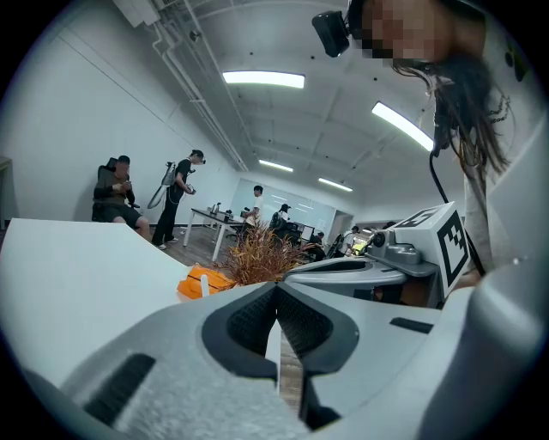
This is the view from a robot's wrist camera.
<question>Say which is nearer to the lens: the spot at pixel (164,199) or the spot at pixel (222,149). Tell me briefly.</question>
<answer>Looks like the spot at pixel (164,199).</answer>
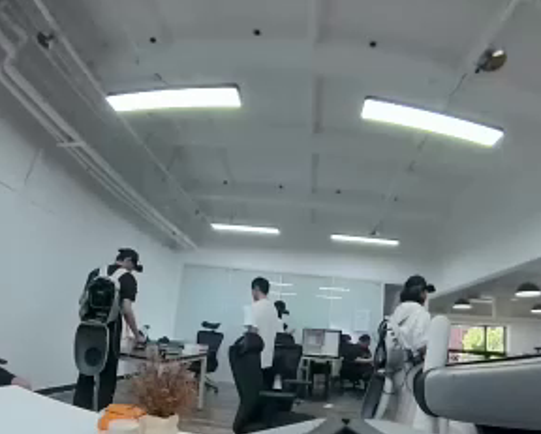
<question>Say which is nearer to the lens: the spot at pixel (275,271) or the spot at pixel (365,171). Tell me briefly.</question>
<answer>Looks like the spot at pixel (365,171).</answer>
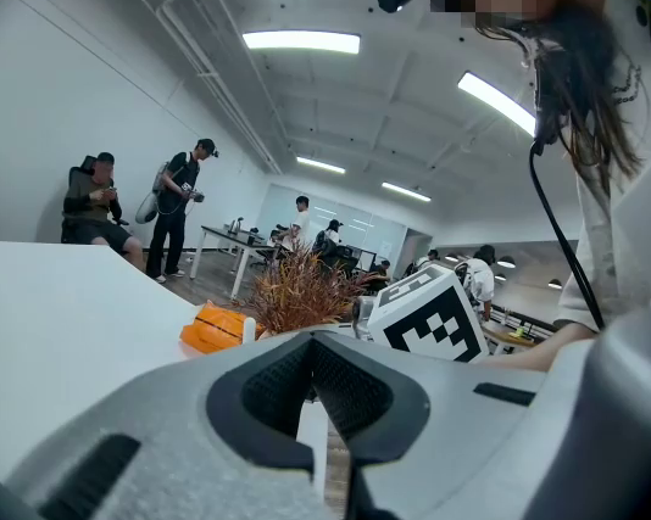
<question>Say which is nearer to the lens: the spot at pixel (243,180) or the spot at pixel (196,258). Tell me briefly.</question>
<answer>Looks like the spot at pixel (196,258).</answer>
